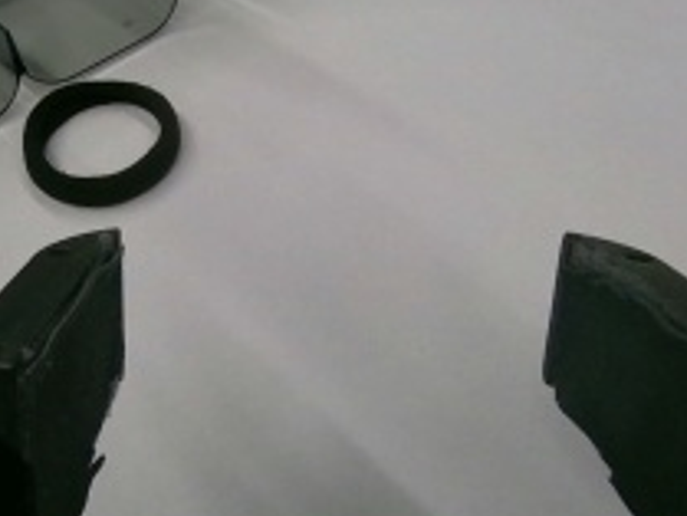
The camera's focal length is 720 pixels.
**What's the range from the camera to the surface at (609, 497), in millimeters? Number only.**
138

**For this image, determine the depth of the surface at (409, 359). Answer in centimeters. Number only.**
16

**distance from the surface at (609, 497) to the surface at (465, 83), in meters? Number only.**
0.12

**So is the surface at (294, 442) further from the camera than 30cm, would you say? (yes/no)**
no

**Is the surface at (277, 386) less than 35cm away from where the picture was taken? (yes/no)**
yes

